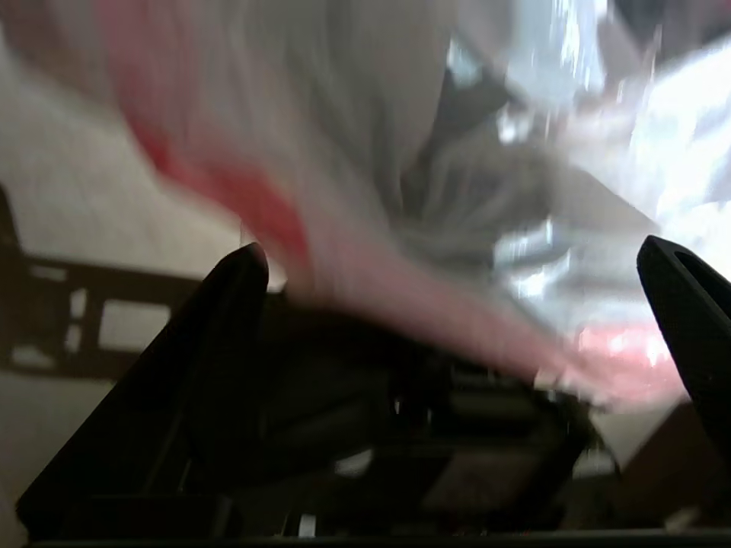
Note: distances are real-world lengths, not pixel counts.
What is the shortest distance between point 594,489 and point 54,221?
575 millimetres

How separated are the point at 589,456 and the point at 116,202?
19.59 inches

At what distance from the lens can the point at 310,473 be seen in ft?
1.288

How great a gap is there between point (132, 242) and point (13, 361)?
0.217 meters

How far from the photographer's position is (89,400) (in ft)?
2.109

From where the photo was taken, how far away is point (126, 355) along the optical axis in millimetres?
606

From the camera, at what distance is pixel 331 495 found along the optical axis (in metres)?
0.399

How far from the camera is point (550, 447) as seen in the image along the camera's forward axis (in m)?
0.410

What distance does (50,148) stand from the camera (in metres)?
0.460

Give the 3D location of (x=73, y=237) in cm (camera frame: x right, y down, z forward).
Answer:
(-28.6, -3.5, 51.2)

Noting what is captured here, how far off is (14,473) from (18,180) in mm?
445

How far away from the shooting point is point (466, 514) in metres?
0.437

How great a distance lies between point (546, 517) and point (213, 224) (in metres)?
0.441

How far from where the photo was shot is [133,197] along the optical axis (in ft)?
1.628

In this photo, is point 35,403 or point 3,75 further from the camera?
point 35,403

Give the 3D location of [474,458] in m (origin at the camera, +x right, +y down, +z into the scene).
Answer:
(0.090, 0.153, 0.400)

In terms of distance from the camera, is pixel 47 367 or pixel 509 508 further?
pixel 47 367

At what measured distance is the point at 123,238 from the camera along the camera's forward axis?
0.521 m

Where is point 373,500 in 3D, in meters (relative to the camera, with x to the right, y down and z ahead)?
(0.007, 0.188, 0.408)

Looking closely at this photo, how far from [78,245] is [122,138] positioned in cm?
12.9
